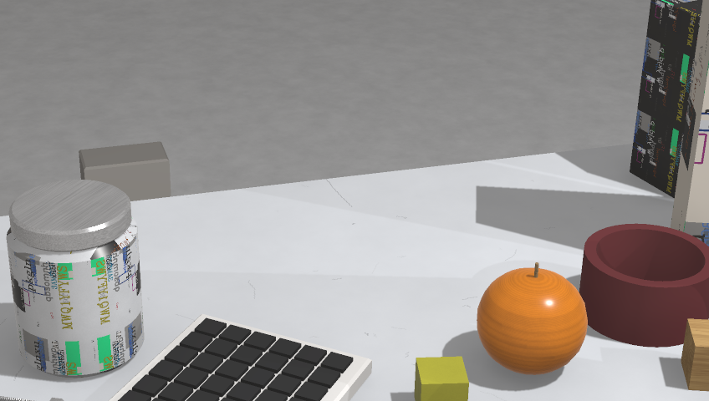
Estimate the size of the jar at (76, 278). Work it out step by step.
Real size ≈ 13.0 cm
Edges: (65, 181), (88, 376)
Apparent size = √((88 - 65)² + (376 - 181)²) = 196 px
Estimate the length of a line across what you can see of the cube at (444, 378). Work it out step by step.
Real size ≈ 3.3 cm
Edges: (415, 378), (467, 378)
Apparent size = 467 - 415 = 52 px
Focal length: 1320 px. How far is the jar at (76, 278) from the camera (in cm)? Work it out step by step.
Depth = focal length · real size / apparent size = 1320 · 13.0 / 196 = 87.6 cm
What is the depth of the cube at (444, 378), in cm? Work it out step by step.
Depth = focal length · real size / apparent size = 1320 · 3.3 / 52 = 83.8 cm
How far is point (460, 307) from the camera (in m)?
0.96
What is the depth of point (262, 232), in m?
1.05
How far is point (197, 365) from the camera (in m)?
0.85
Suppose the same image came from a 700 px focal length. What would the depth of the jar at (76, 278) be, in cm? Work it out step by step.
Depth = focal length · real size / apparent size = 700 · 13.0 / 196 = 46.4 cm
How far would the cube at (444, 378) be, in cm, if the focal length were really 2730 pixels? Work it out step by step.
Depth = focal length · real size / apparent size = 2730 · 3.3 / 52 = 173.2 cm
